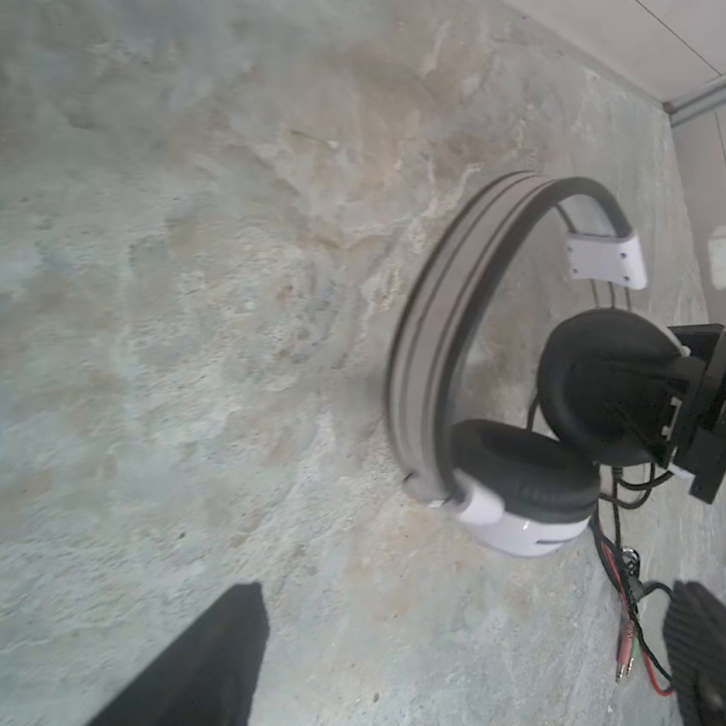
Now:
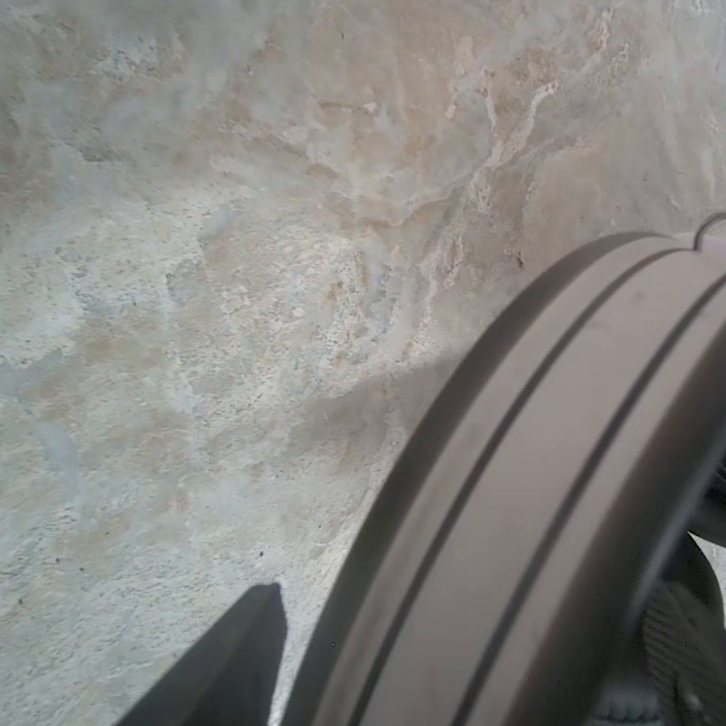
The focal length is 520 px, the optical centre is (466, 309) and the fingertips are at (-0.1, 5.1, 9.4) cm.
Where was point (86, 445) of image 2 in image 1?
[18, 395]
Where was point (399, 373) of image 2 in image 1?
[334, 379]
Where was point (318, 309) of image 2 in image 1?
[268, 306]
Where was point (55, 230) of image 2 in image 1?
[26, 180]
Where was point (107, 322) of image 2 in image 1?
[63, 277]
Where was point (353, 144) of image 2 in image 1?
[315, 171]
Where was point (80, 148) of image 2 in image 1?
[65, 112]
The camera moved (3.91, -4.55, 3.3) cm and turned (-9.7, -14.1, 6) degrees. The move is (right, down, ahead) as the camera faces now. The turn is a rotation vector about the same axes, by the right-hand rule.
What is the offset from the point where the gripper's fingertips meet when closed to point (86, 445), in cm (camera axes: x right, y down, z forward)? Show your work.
Match in image 1: (18, 395)
Lens distortion: small
Without the rotation = (18, 395) rotated by (9.7, 14.1, -6) degrees = (215, 332)
Shift in x = 215 − 86 = 129 px
Pixels from centre = 215 − 466 = -251 px
Depth = (focal length × move right − pixels from centre × move ahead) / shift = (520 × 3.91 − (-251) × 3.3) / 129 = (2033.2 − (-828.3)) / 129 = 2861.5 / 129 = 22.2 cm
Right of the camera ≈ -16.2 cm
Down from the camera ≈ 5.4 cm
From the fingertips = (right, down, depth) − fingertips = (-16.2, 5.4, 22.2) − (-0.1, 5.1, 9.4) = (-16.1, 0.3, 12.8) cm
Between the fingers? no
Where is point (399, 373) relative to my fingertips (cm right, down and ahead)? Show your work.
Match in image 1: (334, 379)
Lens distortion: small
Without the rotation = (334, 379) rotated by (9.7, 14.1, -6) degrees = (469, 296)
Shift in y = 296 − 373 = -77 px
Pixels from centre = 296 − 309 = -13 px
Depth = (focal length × move down − pixels from centre × move ahead) / shift = (520 × (-4.55) − (-13) × 3.3) / (-77) = (-2366 − (-42.9)) / (-77) = -2323.1 / (-77) = 30.2 cm
Right of the camera ≈ -3.9 cm
Down from the camera ≈ 3.5 cm
From the fingertips = (right, down, depth) − fingertips = (-3.9, 3.5, 30.2) − (-0.1, 5.1, 9.4) = (-3.8, -1.6, 20.8) cm
Between the fingers? no
